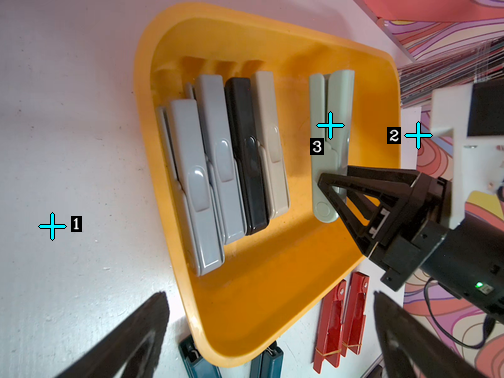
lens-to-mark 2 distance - 55.0 cm.
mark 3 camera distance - 20.1 cm.
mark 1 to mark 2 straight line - 73.6 cm.
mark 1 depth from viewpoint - 15.5 cm.
